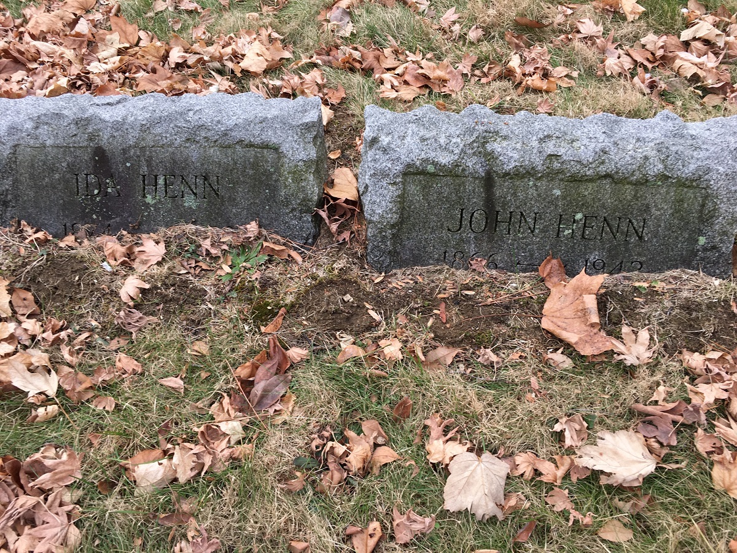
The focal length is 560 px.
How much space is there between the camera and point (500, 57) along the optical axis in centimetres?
404

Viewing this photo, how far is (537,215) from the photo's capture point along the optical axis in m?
2.67

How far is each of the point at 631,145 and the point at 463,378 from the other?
1.29 metres

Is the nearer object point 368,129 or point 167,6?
point 368,129

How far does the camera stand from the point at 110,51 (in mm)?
3990

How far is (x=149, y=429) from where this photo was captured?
213cm

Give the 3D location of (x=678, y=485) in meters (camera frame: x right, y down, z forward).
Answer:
(1.08, 0.73, 1.95)

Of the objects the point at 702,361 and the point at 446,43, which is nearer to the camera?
the point at 702,361

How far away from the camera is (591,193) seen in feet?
8.54

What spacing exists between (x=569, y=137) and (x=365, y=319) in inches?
48.6

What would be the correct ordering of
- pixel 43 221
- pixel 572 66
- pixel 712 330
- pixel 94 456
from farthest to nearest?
pixel 572 66
pixel 43 221
pixel 712 330
pixel 94 456

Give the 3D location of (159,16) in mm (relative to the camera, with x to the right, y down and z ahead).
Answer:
(-1609, -1996, 4301)

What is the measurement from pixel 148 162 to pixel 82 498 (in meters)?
1.62

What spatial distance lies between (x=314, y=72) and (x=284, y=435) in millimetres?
2644

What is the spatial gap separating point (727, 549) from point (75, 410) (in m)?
2.37

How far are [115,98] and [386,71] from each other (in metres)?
1.85

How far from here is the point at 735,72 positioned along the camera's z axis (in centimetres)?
390

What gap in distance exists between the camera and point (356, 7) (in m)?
4.37

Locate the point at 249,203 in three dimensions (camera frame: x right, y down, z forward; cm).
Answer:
(-62, -38, 288)

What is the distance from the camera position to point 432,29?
416 cm

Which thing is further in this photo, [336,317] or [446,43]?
[446,43]

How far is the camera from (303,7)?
4.36 metres

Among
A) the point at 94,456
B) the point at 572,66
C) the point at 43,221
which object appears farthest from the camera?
the point at 572,66
